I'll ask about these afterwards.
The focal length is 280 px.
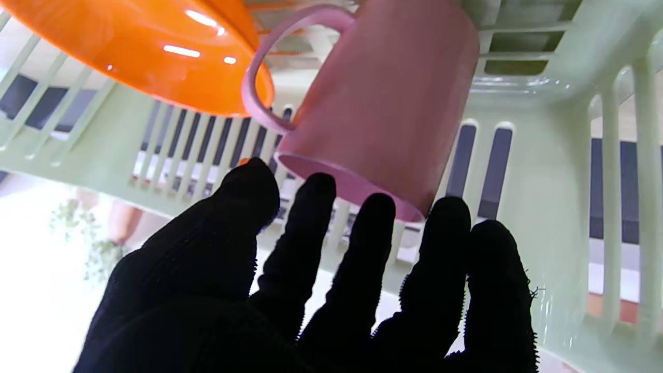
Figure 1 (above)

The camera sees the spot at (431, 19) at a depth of 0.116 meters.
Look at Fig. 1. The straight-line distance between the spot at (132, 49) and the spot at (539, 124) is 0.272 meters.
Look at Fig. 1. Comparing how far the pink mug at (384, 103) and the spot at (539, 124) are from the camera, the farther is the spot at (539, 124).
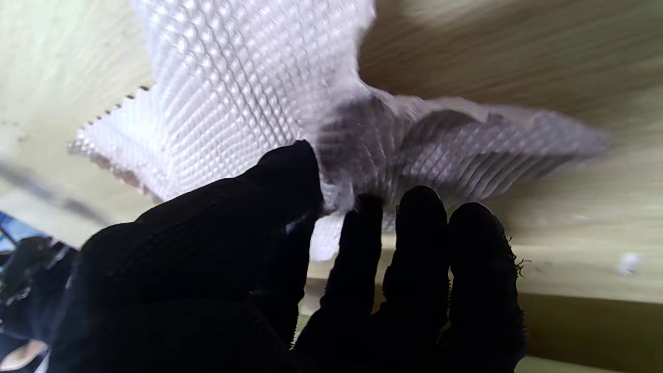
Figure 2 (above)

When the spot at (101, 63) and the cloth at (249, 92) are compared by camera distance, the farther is the spot at (101, 63).
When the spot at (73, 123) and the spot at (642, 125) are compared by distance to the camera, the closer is the spot at (642, 125).
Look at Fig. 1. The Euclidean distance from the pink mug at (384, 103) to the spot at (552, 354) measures 0.144 meters.
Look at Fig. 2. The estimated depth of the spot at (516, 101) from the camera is 0.081 meters.
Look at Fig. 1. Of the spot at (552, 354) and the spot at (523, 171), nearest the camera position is the spot at (552, 354).
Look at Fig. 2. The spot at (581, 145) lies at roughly 0.085 meters from the camera.
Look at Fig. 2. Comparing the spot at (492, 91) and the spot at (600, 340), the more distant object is the spot at (600, 340).
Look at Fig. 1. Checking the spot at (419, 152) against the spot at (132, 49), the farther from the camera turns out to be the spot at (132, 49).
